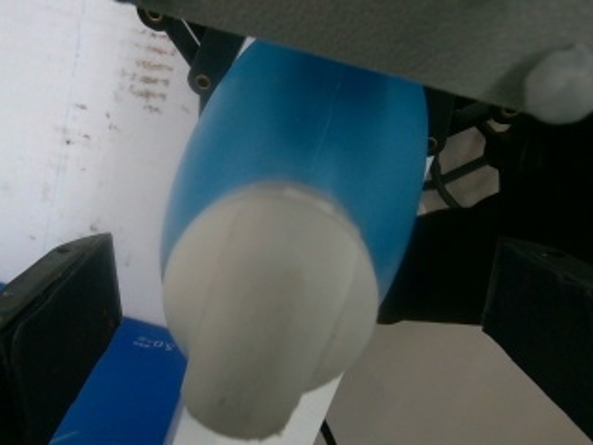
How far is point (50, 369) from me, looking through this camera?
80 mm

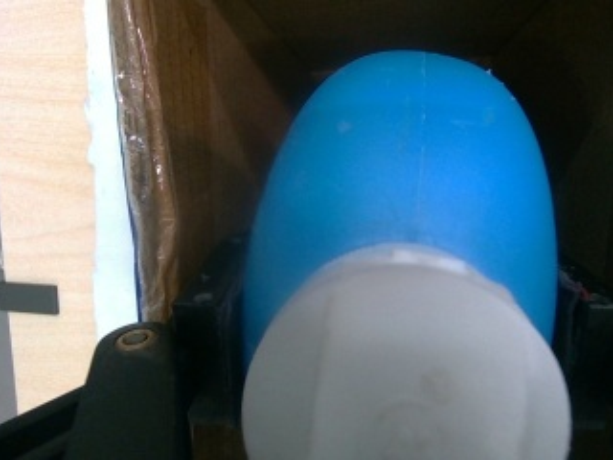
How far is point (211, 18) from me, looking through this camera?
87 mm

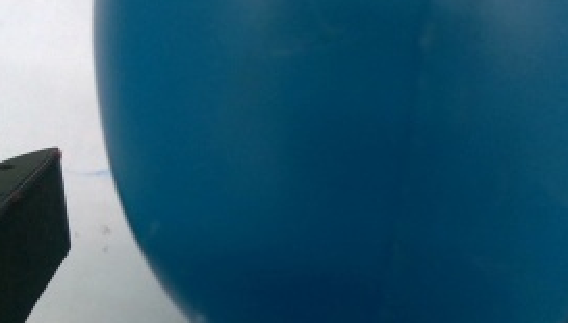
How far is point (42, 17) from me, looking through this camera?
247 mm

